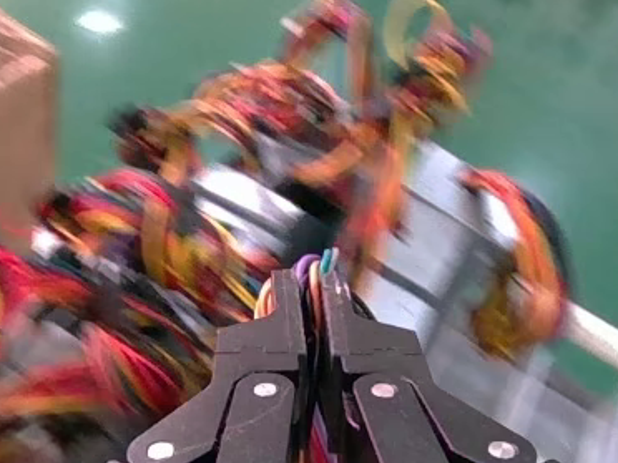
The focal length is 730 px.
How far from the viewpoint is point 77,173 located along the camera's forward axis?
2019mm

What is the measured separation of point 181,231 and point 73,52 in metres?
2.308

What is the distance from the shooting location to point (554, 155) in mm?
2712

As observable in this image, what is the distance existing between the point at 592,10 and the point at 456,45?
146.05 inches

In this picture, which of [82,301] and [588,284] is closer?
[82,301]

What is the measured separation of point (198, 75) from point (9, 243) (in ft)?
6.779

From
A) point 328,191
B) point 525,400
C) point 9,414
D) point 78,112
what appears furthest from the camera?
point 78,112

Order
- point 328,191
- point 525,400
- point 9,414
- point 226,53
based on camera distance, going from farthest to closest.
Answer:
1. point 226,53
2. point 525,400
3. point 328,191
4. point 9,414

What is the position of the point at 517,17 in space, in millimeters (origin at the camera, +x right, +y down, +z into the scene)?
(933, -960, 3424)

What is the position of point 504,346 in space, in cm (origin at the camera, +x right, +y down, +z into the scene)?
(13.0, 7.7, 48.9)

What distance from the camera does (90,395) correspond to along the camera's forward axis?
0.277m

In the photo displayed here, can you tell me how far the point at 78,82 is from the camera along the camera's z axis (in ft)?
7.564

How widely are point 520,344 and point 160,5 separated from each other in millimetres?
2585

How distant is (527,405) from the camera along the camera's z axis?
21.83 inches

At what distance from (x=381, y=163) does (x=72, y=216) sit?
0.188m

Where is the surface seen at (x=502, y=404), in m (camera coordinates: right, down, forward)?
(0.145, 0.131, 0.549)

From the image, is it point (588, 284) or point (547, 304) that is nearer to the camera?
point (547, 304)

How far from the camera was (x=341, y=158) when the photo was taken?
0.418 meters

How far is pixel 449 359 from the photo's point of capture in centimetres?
54.9

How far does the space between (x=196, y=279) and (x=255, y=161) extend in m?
0.184

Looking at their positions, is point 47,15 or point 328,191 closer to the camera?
point 328,191

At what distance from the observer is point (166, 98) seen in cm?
239.3

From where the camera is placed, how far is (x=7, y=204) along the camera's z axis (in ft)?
1.761
